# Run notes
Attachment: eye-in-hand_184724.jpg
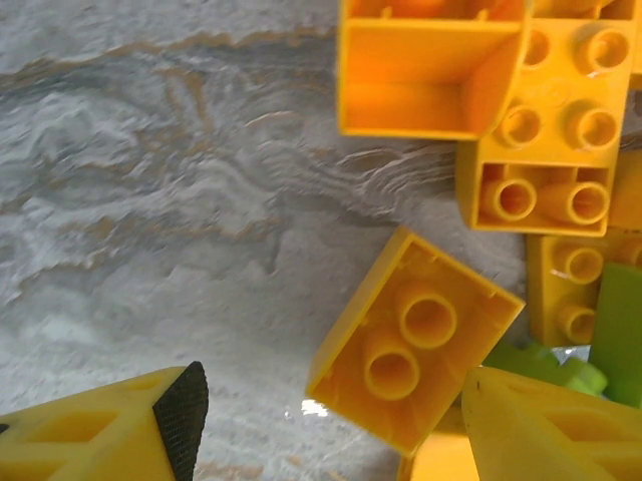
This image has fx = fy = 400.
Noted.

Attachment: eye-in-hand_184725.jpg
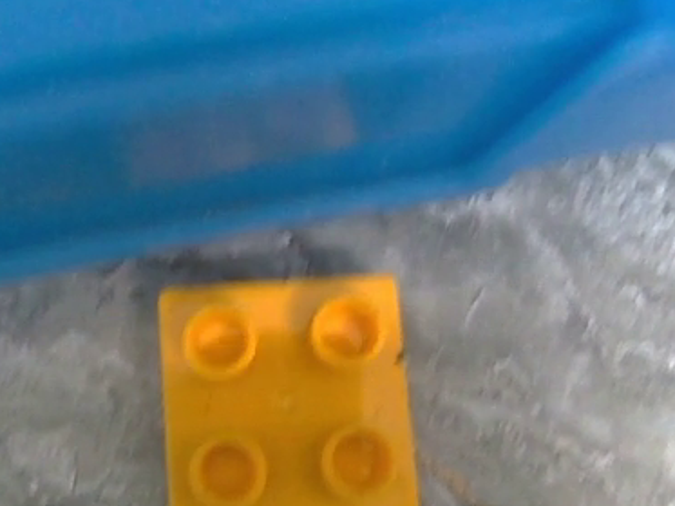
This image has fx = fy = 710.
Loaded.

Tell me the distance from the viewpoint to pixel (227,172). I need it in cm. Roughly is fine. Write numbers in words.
seven centimetres
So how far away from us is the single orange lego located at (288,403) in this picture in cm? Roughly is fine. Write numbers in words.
nine centimetres
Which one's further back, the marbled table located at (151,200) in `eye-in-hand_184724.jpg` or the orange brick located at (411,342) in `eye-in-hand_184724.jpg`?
the marbled table
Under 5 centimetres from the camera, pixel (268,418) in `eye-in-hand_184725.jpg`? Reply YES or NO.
NO
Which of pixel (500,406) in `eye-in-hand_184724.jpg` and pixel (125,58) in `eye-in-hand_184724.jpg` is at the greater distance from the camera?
pixel (125,58) in `eye-in-hand_184724.jpg`
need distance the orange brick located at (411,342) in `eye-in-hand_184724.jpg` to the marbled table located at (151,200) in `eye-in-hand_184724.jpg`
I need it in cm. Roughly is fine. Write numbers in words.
eight centimetres
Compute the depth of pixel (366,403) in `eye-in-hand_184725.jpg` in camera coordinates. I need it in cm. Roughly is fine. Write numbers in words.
nine centimetres
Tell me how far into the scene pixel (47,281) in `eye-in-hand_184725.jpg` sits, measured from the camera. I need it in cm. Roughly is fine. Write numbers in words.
ten centimetres
